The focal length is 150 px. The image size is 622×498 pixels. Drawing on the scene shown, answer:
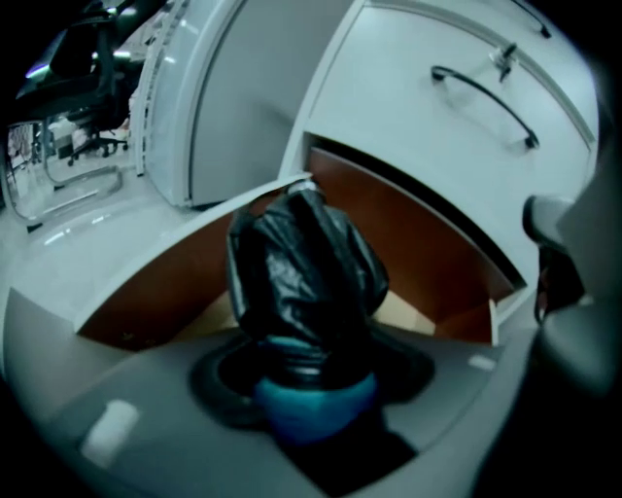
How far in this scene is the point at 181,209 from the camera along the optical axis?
1.136 ft

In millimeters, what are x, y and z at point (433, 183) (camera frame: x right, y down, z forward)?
(103, -56, 96)

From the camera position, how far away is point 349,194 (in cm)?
16.1

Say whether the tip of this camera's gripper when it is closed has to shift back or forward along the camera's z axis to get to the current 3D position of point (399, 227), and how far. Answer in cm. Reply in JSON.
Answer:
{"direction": "forward", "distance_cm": 3.6}

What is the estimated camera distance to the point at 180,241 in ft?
0.27

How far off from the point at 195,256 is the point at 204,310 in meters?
0.09

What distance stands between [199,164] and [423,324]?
0.58m

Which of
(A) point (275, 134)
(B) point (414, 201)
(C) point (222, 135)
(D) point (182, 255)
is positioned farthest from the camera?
(A) point (275, 134)

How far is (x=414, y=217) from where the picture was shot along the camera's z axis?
0.13m

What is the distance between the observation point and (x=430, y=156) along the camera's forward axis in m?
0.09

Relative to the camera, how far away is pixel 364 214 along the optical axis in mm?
164

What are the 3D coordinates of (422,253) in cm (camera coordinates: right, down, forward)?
(12.5, 0.4, 14.4)

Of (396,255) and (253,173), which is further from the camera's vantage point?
(253,173)

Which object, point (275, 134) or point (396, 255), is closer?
point (396, 255)

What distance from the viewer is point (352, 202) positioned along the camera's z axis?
165 mm

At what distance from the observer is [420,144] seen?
9.1 cm

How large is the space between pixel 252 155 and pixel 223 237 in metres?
0.44

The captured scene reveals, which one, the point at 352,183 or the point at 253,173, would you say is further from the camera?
the point at 253,173

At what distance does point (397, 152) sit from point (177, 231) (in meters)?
0.19

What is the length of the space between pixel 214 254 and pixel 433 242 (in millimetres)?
218

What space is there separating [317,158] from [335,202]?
0.06 m

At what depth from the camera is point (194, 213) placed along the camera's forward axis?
36.2 cm

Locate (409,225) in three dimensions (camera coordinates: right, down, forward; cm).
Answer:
(10.3, -2.6, 13.8)

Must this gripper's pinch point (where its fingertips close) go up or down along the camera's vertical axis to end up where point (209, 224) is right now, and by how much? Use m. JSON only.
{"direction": "up", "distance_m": 0.073}

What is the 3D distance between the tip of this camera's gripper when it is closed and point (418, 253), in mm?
130

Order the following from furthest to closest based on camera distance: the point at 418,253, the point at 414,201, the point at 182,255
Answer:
the point at 418,253 > the point at 414,201 > the point at 182,255

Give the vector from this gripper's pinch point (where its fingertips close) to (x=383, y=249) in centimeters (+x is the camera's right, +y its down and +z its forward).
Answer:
(8.2, -5.4, 6.4)
